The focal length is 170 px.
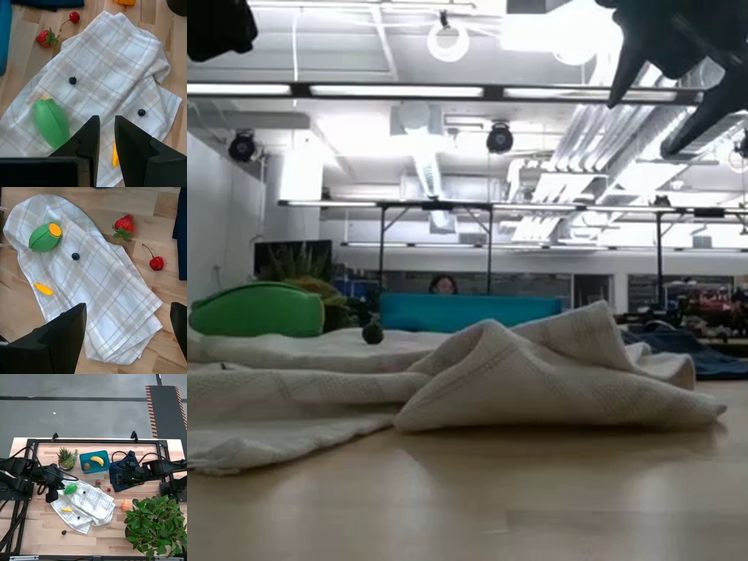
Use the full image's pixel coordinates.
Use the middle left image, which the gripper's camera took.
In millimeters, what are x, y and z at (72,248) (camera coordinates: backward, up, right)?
(-343, 62, -40)

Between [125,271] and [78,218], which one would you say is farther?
[78,218]

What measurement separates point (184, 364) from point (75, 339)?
25.9 cm

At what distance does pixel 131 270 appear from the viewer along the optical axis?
0.288m

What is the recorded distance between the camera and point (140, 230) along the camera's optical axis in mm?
282

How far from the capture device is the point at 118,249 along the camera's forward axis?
29.4 cm

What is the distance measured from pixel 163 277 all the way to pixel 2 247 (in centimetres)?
49.3

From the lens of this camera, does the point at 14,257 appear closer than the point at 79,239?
No

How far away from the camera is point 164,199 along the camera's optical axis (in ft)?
0.832

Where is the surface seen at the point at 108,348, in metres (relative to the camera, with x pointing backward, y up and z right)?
(-0.309, -0.125, 0.028)

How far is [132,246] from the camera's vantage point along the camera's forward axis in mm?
294

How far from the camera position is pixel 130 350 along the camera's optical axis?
303 mm

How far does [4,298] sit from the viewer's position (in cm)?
58.1

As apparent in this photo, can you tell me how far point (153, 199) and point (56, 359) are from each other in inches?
11.01

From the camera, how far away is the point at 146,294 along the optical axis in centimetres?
26.6

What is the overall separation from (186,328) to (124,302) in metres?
0.213

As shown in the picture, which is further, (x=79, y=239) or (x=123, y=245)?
(x=79, y=239)
